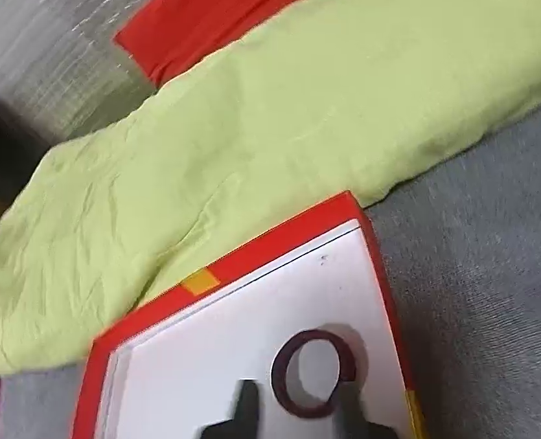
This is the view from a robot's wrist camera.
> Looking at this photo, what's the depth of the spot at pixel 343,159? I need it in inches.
9.8 in
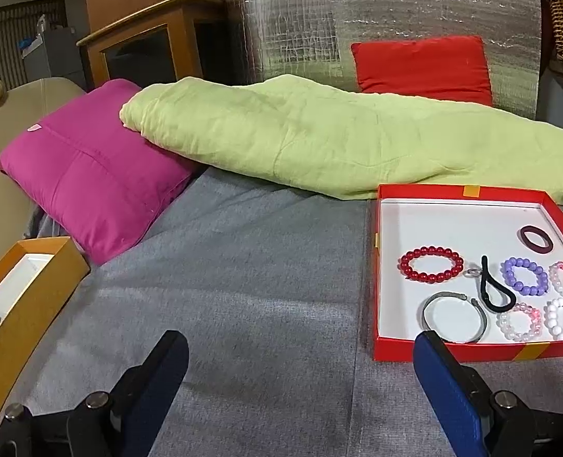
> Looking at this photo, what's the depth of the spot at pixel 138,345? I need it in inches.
11.2 in
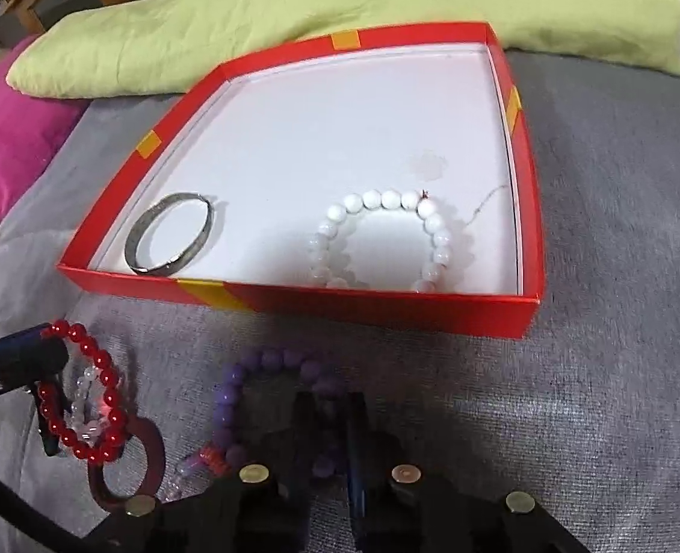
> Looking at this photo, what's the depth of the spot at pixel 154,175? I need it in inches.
10.4 in
